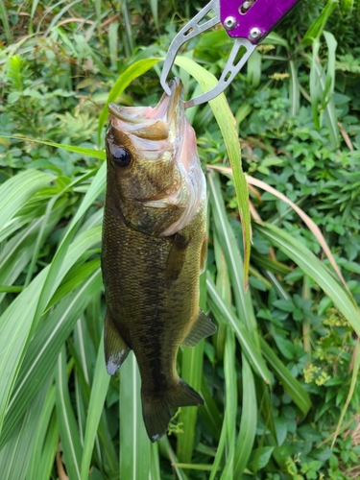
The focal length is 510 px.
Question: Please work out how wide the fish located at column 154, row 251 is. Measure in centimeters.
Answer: 7.5 cm

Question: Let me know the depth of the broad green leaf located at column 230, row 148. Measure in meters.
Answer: 0.362 m

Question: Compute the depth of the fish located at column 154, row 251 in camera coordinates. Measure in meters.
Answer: 0.367 m

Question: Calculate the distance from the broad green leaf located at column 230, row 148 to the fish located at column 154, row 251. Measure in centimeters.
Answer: 9.1 cm

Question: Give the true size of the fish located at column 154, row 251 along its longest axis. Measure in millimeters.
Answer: 257 mm

